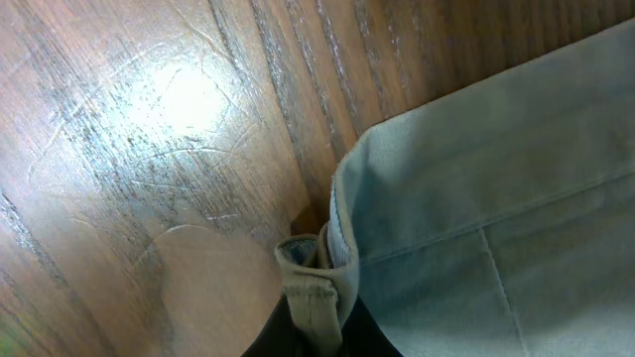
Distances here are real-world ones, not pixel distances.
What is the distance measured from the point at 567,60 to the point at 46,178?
0.133 m

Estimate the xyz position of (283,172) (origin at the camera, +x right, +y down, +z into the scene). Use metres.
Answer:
(-0.009, -0.002, 0.084)

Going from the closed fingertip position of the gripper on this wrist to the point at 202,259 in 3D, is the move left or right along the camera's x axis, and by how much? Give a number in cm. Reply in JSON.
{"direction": "left", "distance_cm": 3.3}

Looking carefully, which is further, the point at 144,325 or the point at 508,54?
the point at 144,325

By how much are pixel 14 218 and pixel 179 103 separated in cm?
5.8

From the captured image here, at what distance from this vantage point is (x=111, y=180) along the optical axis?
0.275 ft

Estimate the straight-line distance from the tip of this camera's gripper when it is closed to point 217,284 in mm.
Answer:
30

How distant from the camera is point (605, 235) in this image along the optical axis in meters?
0.090

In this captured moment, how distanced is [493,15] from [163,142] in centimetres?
8.4

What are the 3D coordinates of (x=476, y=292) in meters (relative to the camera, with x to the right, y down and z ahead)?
(0.046, 0.033, 0.094)

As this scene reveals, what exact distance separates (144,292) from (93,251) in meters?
0.019

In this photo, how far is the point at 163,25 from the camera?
0.233 feet

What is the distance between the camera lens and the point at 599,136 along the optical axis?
3.21 inches

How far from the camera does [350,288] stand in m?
0.074

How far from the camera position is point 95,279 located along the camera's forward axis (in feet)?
0.310

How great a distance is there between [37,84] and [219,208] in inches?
2.01

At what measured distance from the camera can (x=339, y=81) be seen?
7.6cm

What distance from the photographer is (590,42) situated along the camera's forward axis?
0.243ft

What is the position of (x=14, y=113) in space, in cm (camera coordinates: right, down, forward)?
(-7.4, -1.6, 7.7)

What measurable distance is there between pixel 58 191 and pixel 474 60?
111mm

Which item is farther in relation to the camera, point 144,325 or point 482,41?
point 144,325

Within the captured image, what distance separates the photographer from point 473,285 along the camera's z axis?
0.094 metres

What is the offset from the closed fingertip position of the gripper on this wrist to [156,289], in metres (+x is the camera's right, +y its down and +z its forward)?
(-0.048, -0.001, 0.001)
